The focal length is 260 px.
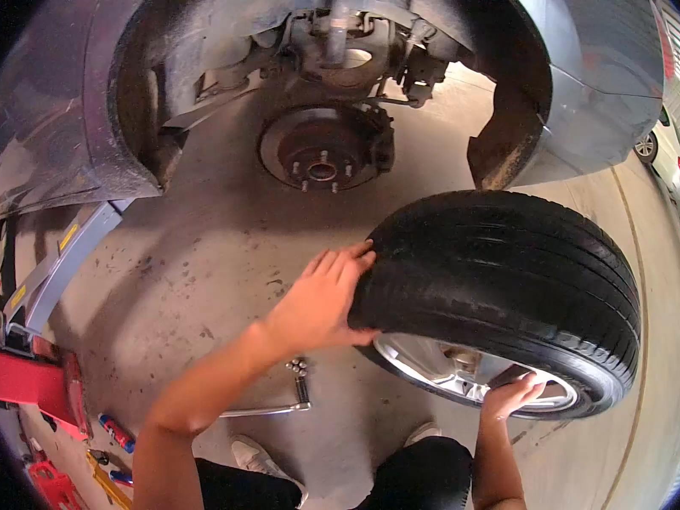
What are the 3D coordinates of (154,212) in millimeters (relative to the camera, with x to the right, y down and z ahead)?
(-735, -162, 837)

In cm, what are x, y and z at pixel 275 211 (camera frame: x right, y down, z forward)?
(-22.9, -15.2, 90.6)

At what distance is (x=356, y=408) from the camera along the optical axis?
66.1cm

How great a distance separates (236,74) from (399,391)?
0.986 metres

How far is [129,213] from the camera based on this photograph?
2.726 ft

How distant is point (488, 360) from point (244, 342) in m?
0.336

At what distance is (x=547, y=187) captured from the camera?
1.074 m

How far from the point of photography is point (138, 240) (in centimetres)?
79.5

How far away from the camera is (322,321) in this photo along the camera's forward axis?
0.319m

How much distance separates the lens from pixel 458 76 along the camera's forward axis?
1517mm

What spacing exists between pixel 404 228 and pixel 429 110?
126.0 centimetres

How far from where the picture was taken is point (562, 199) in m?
1.116

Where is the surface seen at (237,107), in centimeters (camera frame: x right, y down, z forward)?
(-47.1, -65.9, 98.1)

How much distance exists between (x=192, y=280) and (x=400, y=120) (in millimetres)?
1170

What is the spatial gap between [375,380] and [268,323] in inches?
20.51

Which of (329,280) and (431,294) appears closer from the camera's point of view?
(431,294)

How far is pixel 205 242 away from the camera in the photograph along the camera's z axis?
0.822m

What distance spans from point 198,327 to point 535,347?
83.0cm

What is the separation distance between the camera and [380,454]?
2.006 ft
